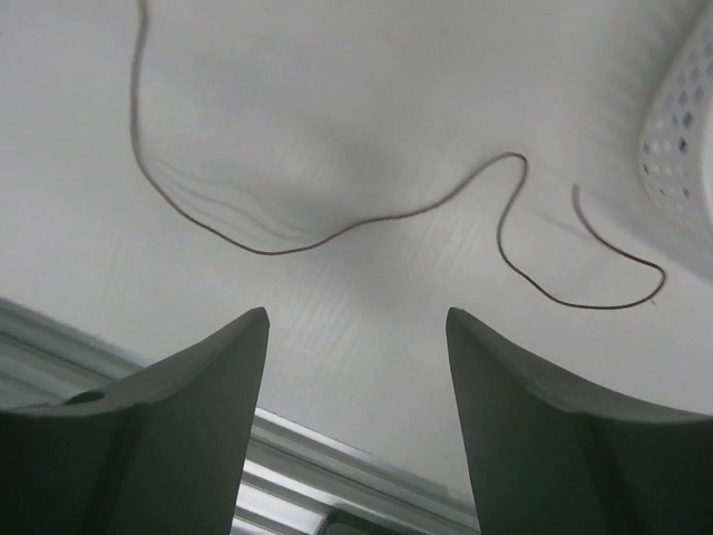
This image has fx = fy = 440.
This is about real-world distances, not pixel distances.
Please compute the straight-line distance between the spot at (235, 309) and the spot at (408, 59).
18.1cm

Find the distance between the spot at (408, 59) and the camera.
24.4cm

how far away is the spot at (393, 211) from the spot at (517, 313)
10.5cm

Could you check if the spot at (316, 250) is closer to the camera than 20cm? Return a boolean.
false

